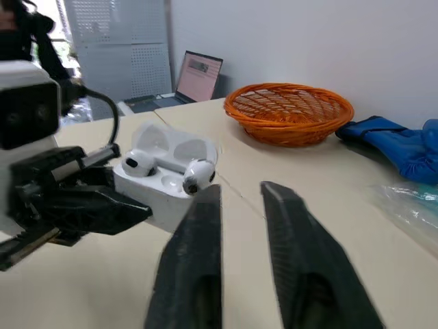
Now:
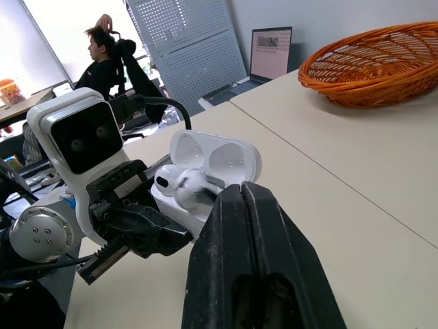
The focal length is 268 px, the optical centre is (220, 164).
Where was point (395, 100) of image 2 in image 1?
[296, 143]
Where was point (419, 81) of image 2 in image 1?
[315, 133]
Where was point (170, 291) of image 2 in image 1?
[65, 298]
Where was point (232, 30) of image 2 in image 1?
[165, 45]
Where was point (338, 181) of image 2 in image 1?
[246, 203]
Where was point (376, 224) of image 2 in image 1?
hidden
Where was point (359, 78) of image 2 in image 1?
[271, 119]
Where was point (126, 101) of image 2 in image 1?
[69, 86]
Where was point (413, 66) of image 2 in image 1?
[311, 120]
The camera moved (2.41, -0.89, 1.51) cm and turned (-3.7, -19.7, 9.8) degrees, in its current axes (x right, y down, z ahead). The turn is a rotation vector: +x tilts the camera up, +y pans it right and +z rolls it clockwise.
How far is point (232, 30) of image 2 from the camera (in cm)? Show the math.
Same point in image 1: (165, 45)
Lens distortion: small
Without the rotation = (165, 45) rotated by (3.7, 19.7, -9.8) degrees = (236, 30)
Shift in x = 236 − 232 = 4 px, too small to triangulate
Estimated depth ≈ 145.0 cm
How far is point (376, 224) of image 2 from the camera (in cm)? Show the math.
Same point in image 1: hidden, so can't triangulate
Estimated depth ≈ 30.1 cm
